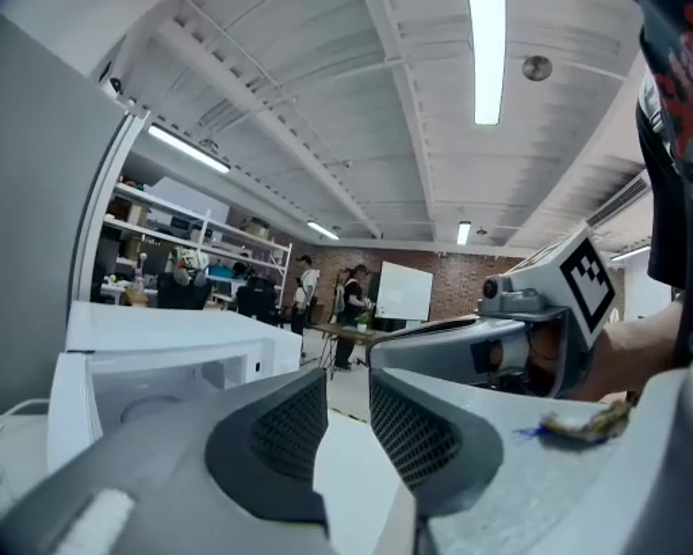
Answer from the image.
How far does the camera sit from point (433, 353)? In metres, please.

0.12

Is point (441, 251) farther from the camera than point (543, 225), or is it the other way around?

point (441, 251)

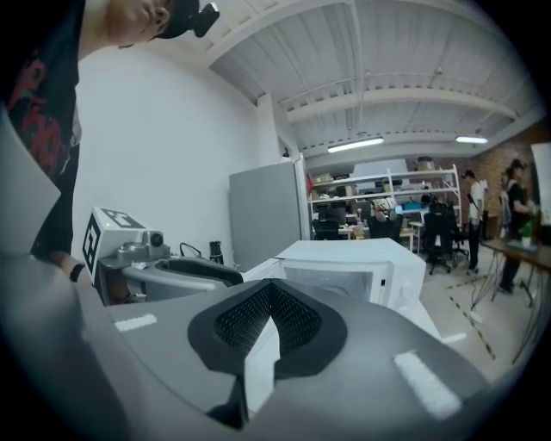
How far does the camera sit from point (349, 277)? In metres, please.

0.53

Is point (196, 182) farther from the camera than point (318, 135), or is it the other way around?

point (318, 135)

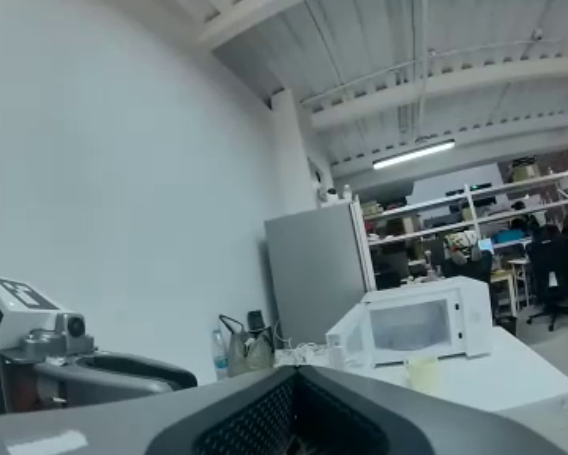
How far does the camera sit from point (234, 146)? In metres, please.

1.53

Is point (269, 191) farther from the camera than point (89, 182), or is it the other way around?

point (269, 191)

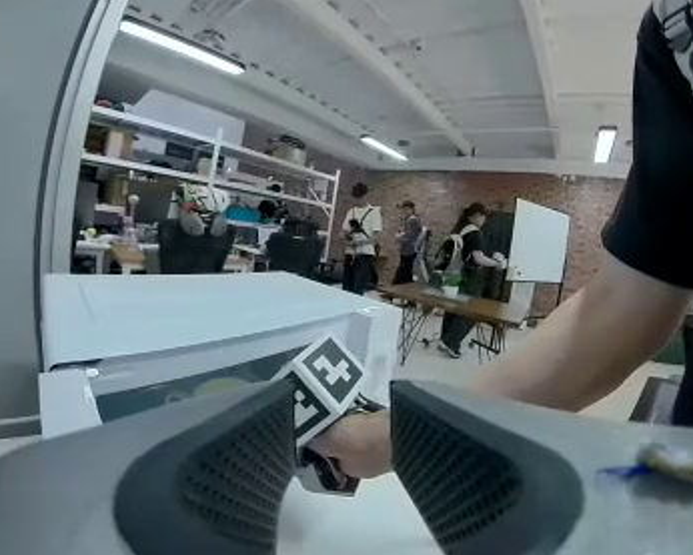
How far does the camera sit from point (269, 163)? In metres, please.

3.66

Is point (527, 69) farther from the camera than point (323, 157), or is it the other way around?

point (323, 157)

